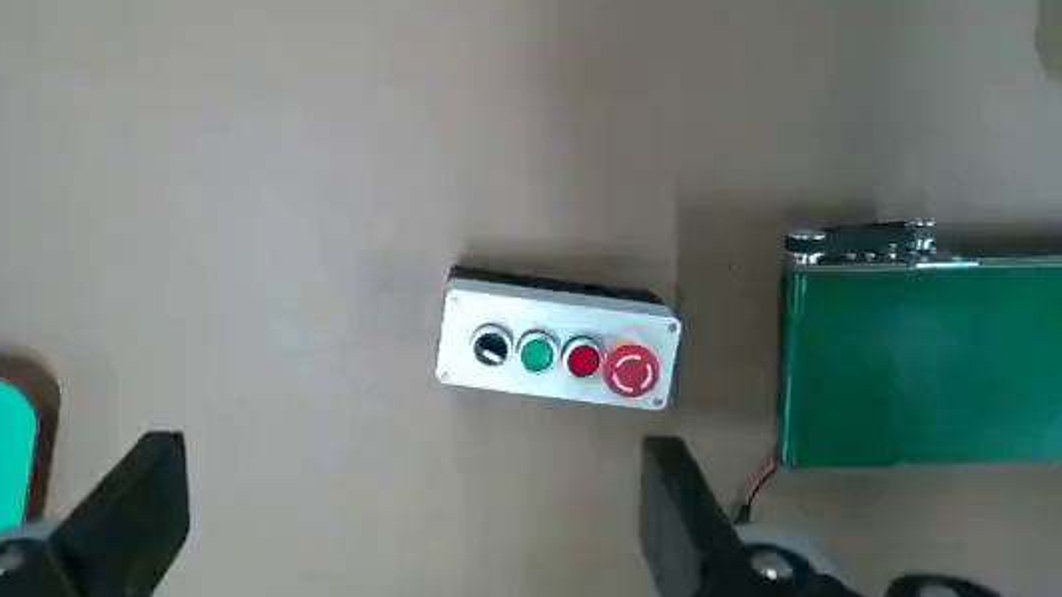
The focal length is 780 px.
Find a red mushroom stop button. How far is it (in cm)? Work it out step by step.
Position in the image: (631, 370)
Edges: (606, 362), (657, 379)
Size in pixels = √((657 − 606)² + (379 − 362)²) = 54 px
True size ≈ 3.8 cm
Depth = focal length × true size ÷ size in pixels = 780 × 3.8 ÷ 54 = 54.9 cm
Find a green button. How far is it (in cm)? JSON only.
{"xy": [533, 354], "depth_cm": 54.8}
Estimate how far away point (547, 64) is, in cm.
59.0
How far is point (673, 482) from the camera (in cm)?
12.0
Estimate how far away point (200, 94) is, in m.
0.592
